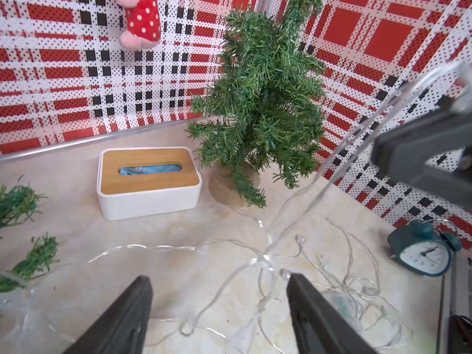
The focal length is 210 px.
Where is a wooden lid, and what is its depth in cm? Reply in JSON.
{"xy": [117, 159], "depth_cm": 39.3}
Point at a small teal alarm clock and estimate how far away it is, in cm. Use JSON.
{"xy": [423, 249], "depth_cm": 40.2}
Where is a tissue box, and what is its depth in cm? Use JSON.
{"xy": [131, 196], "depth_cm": 34.4}
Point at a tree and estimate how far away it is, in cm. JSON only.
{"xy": [267, 127], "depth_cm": 28.7}
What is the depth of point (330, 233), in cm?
45.6
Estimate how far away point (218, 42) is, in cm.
65.2
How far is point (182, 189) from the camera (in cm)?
37.9
